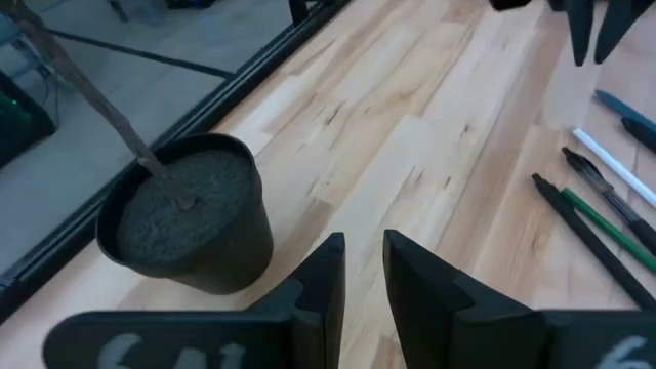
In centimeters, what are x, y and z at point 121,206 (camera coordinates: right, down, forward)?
(-16.5, 1.4, 25.9)

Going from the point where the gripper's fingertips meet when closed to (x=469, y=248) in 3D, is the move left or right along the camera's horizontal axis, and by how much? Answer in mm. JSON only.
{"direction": "right", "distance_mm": 106}

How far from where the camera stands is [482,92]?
393 mm

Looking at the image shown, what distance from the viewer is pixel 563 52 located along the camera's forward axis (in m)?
0.411

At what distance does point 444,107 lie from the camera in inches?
15.36

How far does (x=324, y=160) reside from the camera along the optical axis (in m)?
0.372

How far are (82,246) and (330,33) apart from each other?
1.522 feet

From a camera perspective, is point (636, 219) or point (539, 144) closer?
point (636, 219)

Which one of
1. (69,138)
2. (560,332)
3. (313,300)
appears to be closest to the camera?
(560,332)

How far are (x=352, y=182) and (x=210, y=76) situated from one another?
227.2cm

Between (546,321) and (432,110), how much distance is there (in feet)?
1.254

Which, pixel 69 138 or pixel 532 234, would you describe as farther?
pixel 69 138

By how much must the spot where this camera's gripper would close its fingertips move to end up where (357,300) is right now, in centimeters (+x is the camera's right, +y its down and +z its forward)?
(1.1, 7.2, 15.8)

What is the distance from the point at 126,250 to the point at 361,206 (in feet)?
0.650

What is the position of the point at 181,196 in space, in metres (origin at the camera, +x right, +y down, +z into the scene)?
(-0.109, 0.006, 0.241)

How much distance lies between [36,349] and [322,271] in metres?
0.359

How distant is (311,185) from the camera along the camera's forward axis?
35.3 centimetres

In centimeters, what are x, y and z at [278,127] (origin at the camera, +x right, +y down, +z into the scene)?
(-6.7, -7.7, 42.2)

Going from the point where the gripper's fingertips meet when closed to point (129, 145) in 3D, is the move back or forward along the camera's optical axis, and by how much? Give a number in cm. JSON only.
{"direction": "forward", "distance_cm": 9.0}

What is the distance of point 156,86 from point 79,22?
2.145 m

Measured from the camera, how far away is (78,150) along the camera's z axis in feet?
6.547

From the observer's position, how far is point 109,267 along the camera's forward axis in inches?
13.14

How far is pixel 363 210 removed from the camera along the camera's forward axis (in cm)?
32.1

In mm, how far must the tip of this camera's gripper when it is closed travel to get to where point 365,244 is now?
191

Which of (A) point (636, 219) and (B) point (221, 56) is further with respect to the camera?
(B) point (221, 56)

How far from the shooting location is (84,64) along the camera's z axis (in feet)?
9.235

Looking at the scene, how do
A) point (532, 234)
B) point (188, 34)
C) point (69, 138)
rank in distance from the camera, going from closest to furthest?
point (532, 234) < point (69, 138) < point (188, 34)
